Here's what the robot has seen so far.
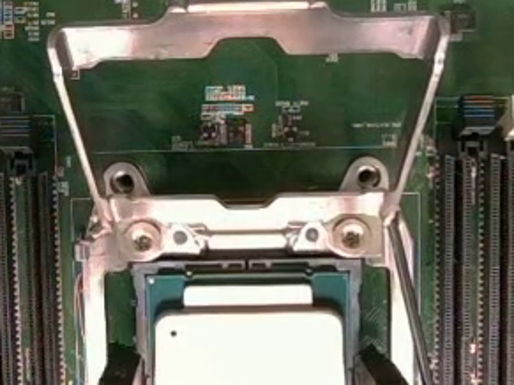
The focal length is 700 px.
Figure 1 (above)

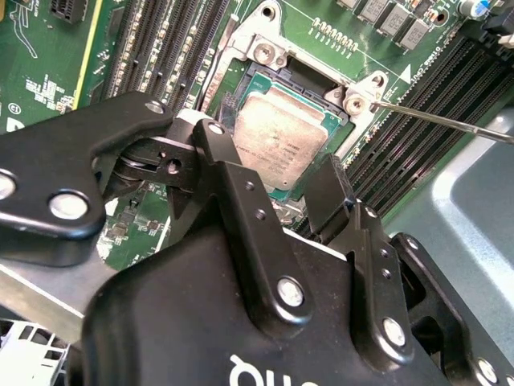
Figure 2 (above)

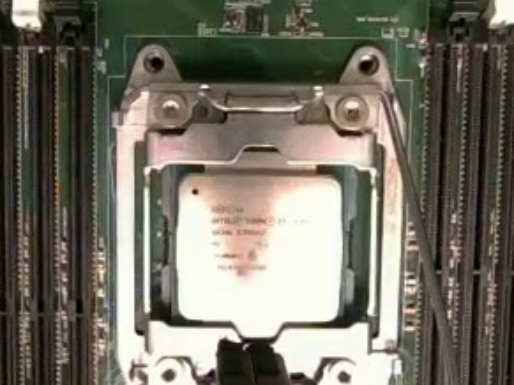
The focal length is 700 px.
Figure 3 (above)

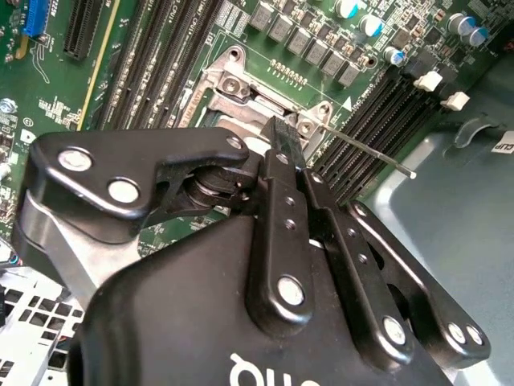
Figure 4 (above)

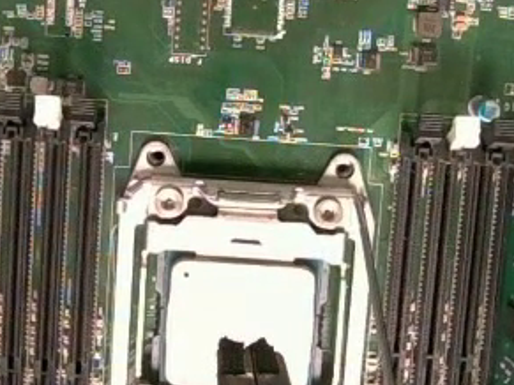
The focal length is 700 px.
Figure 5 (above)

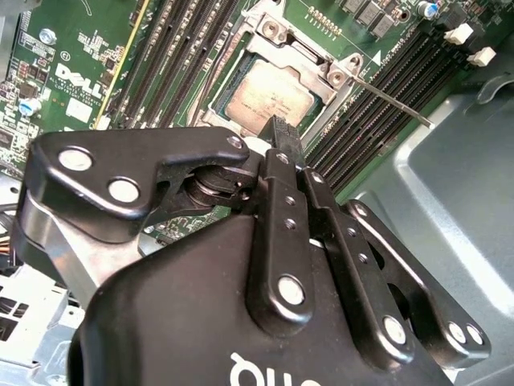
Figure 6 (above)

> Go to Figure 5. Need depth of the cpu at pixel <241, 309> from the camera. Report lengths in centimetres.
20.9cm
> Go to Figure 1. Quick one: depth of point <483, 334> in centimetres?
16.8cm
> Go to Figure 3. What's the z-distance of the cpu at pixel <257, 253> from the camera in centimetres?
18.4cm
